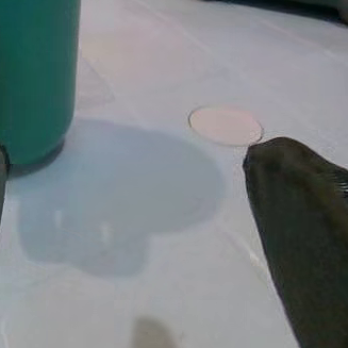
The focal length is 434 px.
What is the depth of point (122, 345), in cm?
15.2
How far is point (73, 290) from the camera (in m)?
0.168
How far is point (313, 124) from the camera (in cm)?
28.8
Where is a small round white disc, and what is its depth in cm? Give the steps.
Position in the image: (225, 122)
Edges: (187, 120), (262, 130)
Span in pixels = sqrt((262 - 187)^2 + (130 - 120)^2) = 76 px
Physical span: about 4.9 cm
Depth = focal length * physical span / span in pixels = 434 * 4.9 / 76 = 28.0 cm
